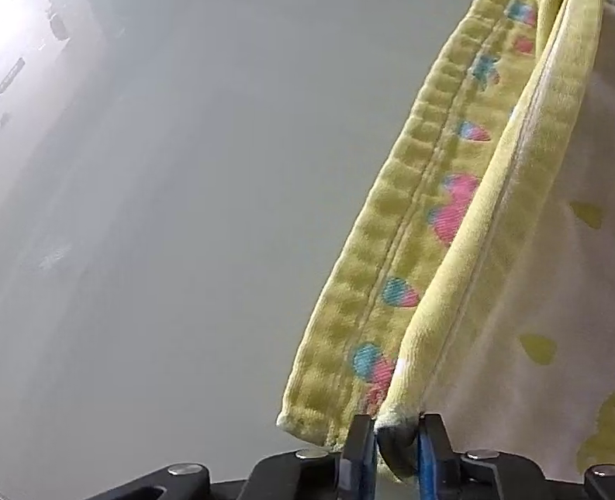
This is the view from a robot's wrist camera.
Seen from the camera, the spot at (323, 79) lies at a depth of 260 mm.
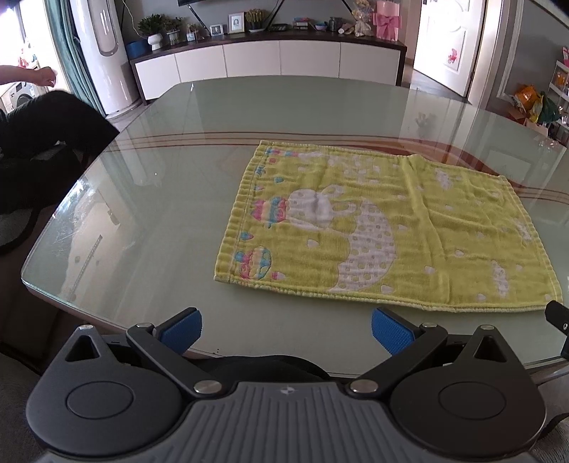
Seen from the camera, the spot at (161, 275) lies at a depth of 246 mm.
